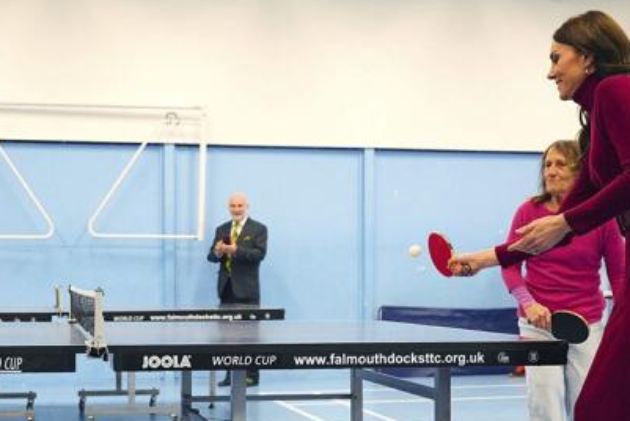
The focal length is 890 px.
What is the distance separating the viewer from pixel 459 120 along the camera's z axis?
10102 mm

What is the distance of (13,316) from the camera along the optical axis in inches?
204

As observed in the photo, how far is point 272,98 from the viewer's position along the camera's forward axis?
951cm

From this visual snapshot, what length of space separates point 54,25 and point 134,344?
23.2 feet

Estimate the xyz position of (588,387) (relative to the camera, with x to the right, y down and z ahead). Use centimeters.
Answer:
(77, 51, 260)

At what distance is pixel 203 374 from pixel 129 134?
2.57 meters

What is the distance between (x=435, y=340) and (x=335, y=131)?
6869 millimetres

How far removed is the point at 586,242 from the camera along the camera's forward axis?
4.02 m

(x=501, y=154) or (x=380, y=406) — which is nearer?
(x=380, y=406)

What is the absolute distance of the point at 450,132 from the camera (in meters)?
10.1

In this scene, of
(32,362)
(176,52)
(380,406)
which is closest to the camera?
(32,362)

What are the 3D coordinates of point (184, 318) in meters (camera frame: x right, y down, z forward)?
(-0.82, 0.67, 5.47)

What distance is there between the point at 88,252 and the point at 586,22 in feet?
22.7

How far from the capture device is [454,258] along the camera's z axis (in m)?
2.81

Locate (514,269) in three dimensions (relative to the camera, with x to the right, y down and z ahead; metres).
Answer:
(0.83, 0.26, 3.86)

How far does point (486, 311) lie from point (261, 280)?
239 cm

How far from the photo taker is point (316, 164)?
9.62 metres

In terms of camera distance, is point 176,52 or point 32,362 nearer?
point 32,362

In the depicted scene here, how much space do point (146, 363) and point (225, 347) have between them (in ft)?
0.77

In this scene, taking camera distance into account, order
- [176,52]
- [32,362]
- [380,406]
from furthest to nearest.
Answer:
[176,52]
[380,406]
[32,362]

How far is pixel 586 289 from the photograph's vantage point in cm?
403

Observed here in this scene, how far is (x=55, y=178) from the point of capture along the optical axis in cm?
882

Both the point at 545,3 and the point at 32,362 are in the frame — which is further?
the point at 545,3
